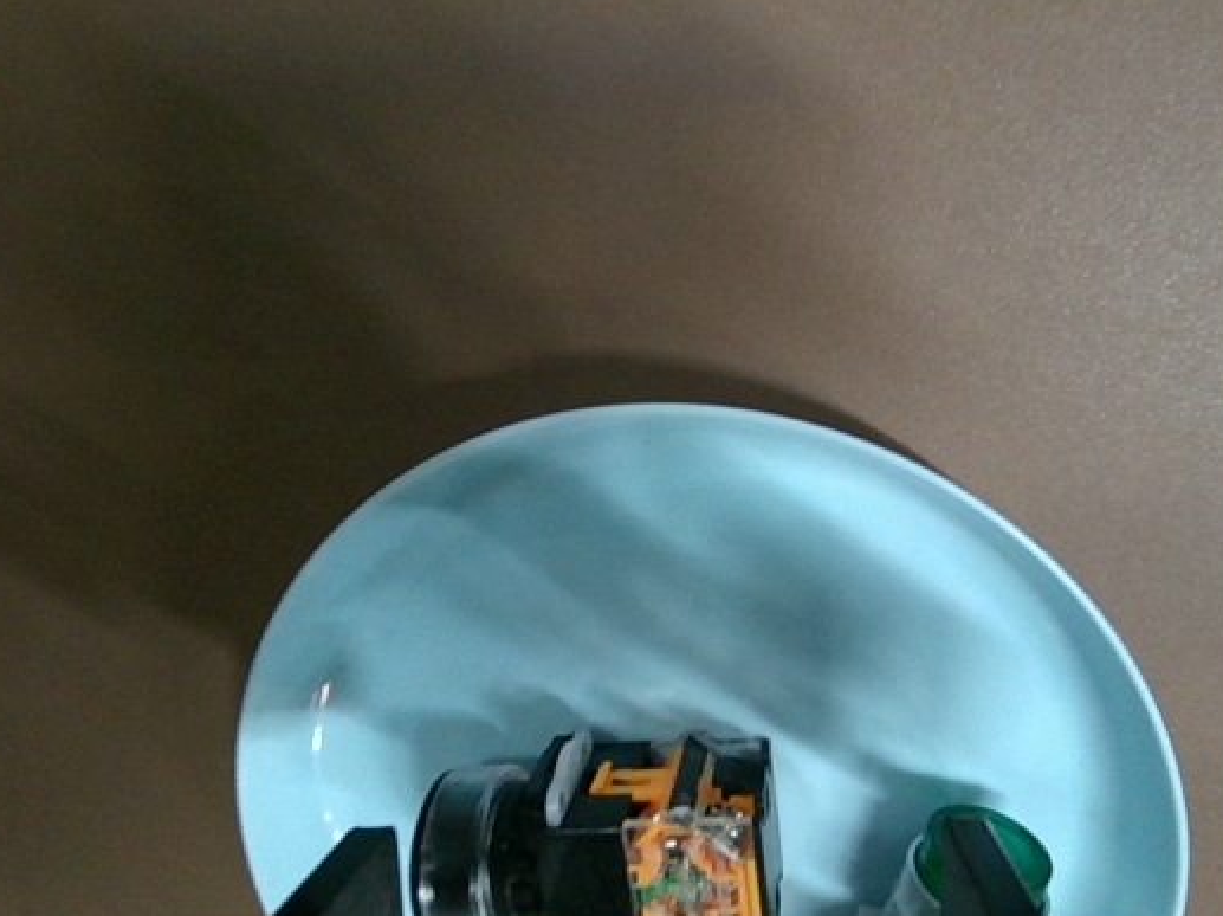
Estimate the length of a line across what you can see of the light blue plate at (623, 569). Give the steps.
Physical size: about 17.3 cm
Edge pixels: (240, 729), (1162, 729)
Apparent size = 1162 - 240 = 922 px
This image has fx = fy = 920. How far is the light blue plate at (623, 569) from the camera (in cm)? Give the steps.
Distance = focal length * physical size / apparent size = 920 * 17.3 / 922 = 17.3 cm
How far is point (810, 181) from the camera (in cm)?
15.4
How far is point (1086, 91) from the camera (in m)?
0.145
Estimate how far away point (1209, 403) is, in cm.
15.7
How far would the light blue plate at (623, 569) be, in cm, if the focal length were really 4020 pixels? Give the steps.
Distance = focal length * physical size / apparent size = 4020 * 17.3 / 922 = 75.4 cm
